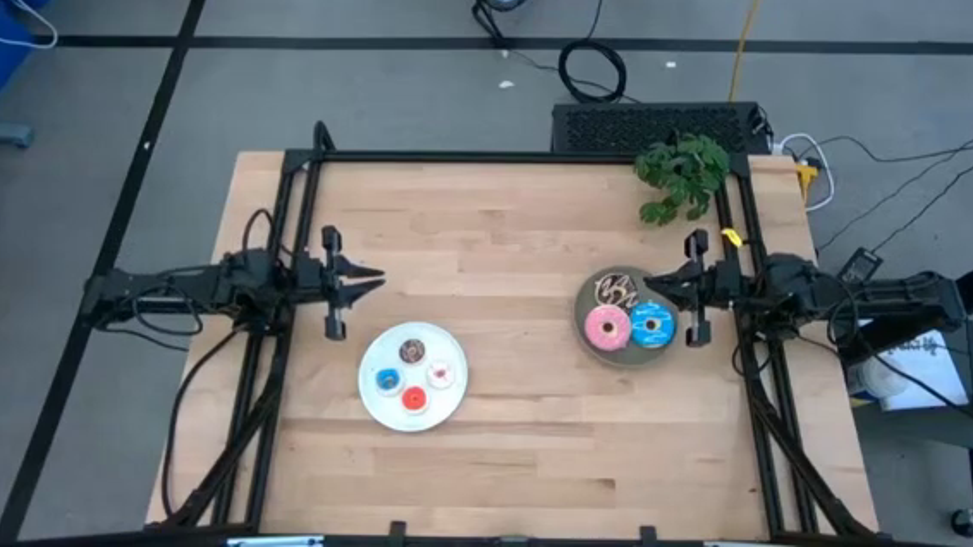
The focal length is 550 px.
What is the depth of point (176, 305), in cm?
91.3
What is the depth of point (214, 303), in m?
0.850
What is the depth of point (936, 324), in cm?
86.1
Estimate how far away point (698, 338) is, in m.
0.818
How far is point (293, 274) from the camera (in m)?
0.857
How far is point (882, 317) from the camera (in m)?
0.903
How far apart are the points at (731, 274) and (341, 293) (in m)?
0.588
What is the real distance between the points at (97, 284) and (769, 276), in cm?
106.9
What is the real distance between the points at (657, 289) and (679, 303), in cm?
4.6
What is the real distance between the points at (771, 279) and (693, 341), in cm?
14.3
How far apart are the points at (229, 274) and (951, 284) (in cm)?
112.0
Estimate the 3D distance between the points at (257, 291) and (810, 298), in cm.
84.5
